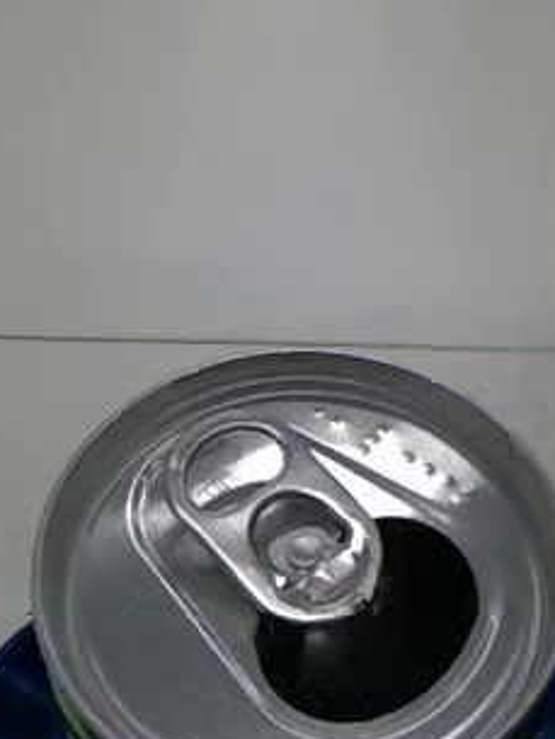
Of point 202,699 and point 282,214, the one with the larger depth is point 282,214.
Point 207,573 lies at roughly 11 centimeters from the camera.
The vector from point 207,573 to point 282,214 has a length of 20 centimeters.
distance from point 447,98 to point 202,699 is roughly 28 centimeters
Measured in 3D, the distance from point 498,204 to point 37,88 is 17 centimeters.
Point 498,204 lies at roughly 30 centimeters from the camera.
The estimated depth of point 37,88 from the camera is 34 centimeters.
